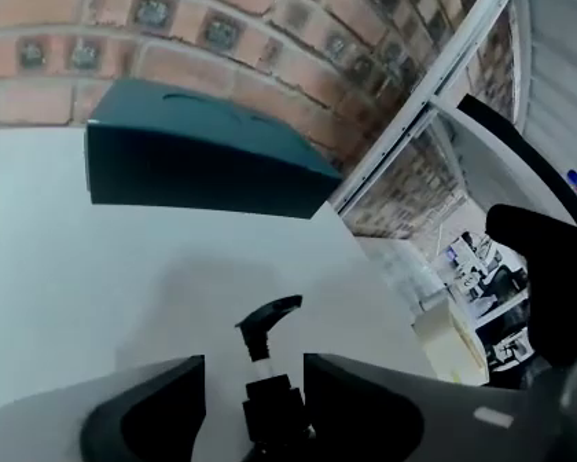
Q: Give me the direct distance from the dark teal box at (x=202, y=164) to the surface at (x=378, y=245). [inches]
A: That's roughly 30.2 in.
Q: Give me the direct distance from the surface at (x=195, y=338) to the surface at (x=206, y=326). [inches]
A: That's roughly 0.4 in.
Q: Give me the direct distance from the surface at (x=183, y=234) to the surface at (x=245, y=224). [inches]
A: That's roughly 2.5 in.
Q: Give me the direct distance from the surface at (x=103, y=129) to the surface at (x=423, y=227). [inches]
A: That's roughly 55.9 in.
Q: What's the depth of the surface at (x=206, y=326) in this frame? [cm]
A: Around 11.3 cm.
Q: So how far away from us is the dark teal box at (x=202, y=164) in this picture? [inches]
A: The dark teal box at (x=202, y=164) sits about 5.9 in away.
